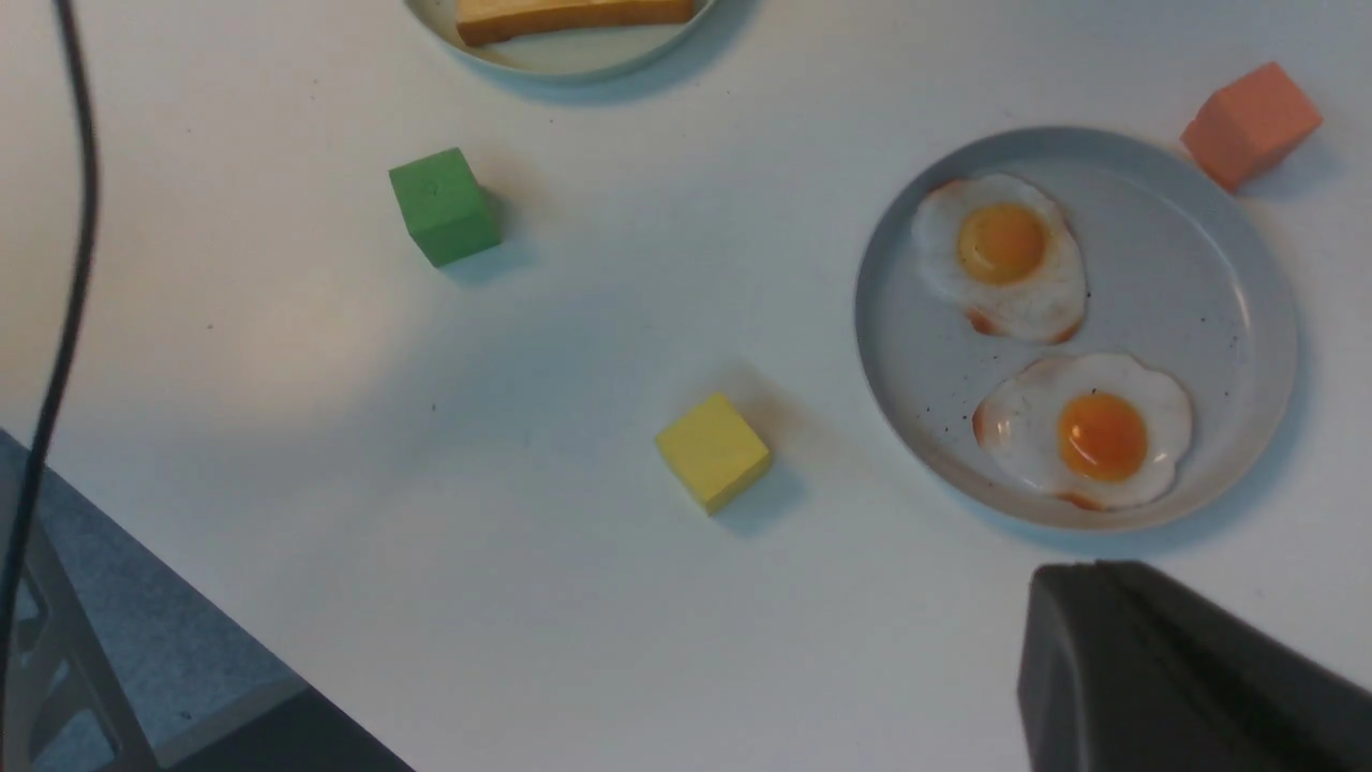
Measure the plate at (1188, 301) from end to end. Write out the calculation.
Real size ≈ 18.6 cm
Edge pixels: (856, 329), (1295, 329)
Apparent size = 1295 - 856 = 439 px
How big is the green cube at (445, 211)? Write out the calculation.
Real size ≈ 4.7 cm
Edge pixels: (425, 157), (463, 257)
Apparent size = √((463 - 425)² + (257 - 157)²) = 107 px
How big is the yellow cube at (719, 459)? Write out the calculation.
Real size ≈ 3.9 cm
Edge pixels: (684, 415), (743, 489)
Apparent size = √((743 - 684)² + (489 - 415)²) = 95 px
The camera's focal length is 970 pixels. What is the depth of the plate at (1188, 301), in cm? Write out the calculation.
Distance = focal length × real size / apparent size = 970 × 18.6 / 439 = 41.1 cm
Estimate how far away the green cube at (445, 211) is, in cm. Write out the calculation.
Distance = focal length × real size / apparent size = 970 × 4.7 / 107 = 42.6 cm
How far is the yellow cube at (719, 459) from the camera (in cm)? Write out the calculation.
Distance = focal length × real size / apparent size = 970 × 3.9 / 95 = 39.8 cm
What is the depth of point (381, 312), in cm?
46.0
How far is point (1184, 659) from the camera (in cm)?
8.9
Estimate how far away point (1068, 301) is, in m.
0.434
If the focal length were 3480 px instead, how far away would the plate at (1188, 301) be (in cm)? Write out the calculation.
Distance = focal length × real size / apparent size = 3480 × 18.6 / 439 = 147.4 cm
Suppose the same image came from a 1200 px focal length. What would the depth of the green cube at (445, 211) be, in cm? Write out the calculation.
Distance = focal length × real size / apparent size = 1200 × 4.7 / 107 = 52.7 cm
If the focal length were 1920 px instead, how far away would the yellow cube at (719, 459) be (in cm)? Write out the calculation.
Distance = focal length × real size / apparent size = 1920 × 3.9 / 95 = 78.8 cm
